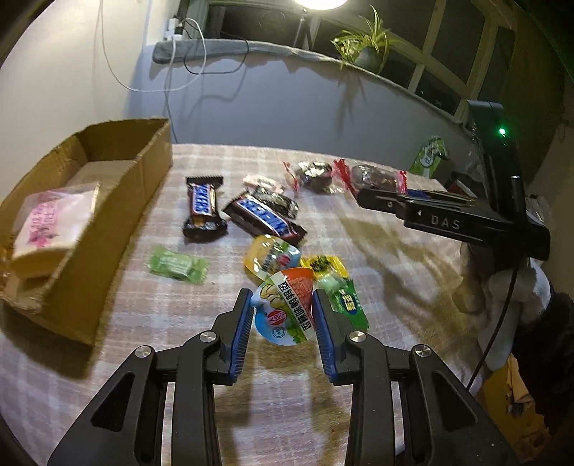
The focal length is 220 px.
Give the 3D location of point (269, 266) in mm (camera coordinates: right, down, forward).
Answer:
(-10, 22, 169)

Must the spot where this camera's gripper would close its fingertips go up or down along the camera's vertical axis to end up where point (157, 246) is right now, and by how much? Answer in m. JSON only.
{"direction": "up", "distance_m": 0.027}

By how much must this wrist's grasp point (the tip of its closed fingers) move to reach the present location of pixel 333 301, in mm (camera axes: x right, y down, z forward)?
(40, 15, 36)

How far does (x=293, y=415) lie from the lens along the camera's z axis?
0.347 ft

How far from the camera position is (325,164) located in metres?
0.275

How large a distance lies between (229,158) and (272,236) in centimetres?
16.6

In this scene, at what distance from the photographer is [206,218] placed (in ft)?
0.618

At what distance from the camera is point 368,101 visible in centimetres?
64.9

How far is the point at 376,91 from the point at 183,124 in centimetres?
69.3

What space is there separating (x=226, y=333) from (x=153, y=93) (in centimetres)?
77.1

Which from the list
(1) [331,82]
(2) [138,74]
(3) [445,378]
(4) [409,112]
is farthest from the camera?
(4) [409,112]

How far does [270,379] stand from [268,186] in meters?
0.203

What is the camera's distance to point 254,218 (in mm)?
197

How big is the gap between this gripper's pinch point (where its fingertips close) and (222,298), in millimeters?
50

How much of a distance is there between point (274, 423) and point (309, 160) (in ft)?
1.124

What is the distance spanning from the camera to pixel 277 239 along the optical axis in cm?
18.6

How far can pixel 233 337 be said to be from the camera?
0.079 meters

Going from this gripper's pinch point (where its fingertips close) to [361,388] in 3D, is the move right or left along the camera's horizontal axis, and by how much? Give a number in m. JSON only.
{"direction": "right", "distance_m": 0.024}

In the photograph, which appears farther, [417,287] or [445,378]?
[417,287]

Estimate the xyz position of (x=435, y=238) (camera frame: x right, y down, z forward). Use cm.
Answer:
(22.9, 0.1, 27.4)

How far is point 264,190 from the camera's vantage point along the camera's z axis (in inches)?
9.61

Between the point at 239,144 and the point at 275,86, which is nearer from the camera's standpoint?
the point at 275,86

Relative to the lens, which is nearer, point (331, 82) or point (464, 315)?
point (464, 315)

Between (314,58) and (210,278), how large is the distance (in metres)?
0.704

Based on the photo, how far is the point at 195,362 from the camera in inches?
2.44

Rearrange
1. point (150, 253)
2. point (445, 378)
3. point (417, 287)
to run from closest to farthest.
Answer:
point (445, 378), point (150, 253), point (417, 287)

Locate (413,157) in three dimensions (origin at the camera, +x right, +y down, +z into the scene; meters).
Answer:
(0.599, -0.372, 0.840)
